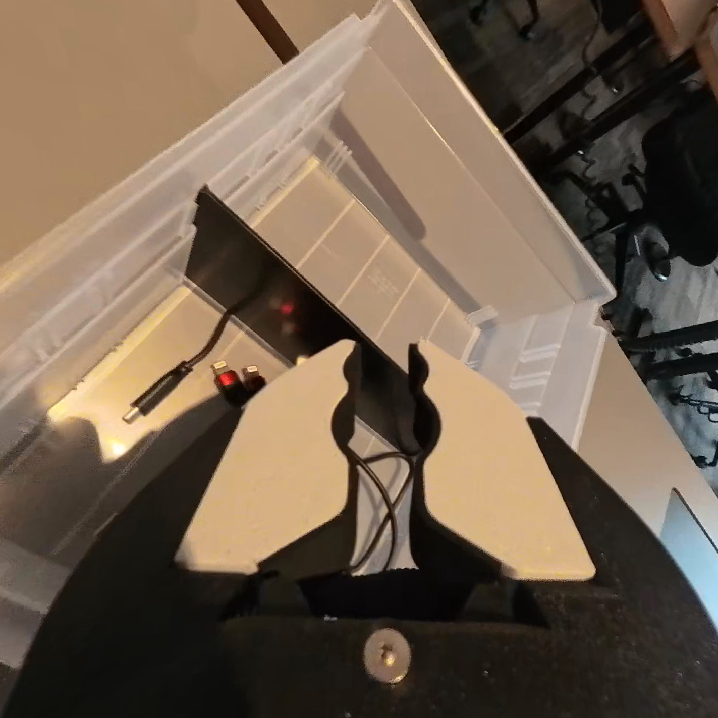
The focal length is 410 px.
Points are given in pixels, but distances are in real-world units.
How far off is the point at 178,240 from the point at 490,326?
239 mm

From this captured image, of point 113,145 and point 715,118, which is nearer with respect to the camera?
point 113,145

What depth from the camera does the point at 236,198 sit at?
201 mm

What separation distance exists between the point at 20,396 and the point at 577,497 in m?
0.175

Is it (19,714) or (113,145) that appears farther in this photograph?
(113,145)

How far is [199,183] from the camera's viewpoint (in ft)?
0.496

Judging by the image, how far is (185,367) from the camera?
0.673 feet

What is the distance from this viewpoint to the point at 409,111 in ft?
0.769

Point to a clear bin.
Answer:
(476, 158)

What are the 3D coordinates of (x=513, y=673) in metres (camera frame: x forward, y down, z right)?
(0.046, 0.038, 0.019)

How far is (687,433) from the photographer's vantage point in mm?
2155

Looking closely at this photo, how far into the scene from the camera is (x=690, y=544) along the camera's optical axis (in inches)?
17.96

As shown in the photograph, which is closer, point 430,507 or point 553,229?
point 430,507

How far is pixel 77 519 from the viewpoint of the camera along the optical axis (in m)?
0.179

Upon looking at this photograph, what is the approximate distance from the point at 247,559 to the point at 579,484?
0.203 ft

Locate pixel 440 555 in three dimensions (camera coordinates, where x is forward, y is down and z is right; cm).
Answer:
(7.0, 3.5, 1.5)

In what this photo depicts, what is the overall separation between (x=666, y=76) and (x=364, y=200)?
1.645 meters

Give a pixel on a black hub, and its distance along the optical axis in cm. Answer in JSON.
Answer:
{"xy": [164, 389], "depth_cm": 19.8}

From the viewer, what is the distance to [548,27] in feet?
7.288
